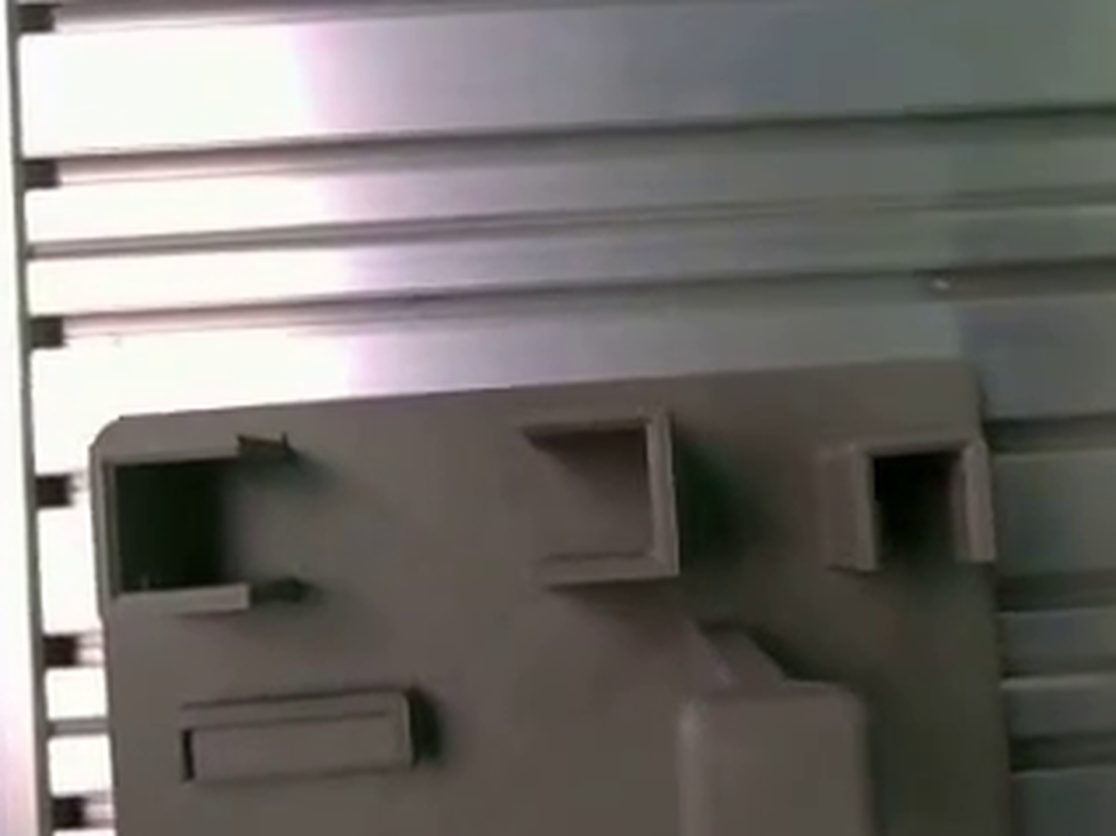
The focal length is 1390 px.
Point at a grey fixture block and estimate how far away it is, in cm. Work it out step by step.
Pixel: (544, 764)
Opposite edges: (117, 819), (1009, 746)
Apparent size = √((1009 - 117)² + (819 - 746)²) = 895 px
True size ≈ 21.7 cm
Depth = focal length × true size / apparent size = 1390 × 21.7 / 895 = 33.7 cm
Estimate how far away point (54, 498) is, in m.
0.34
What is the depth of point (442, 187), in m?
0.35
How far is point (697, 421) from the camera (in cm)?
34.0
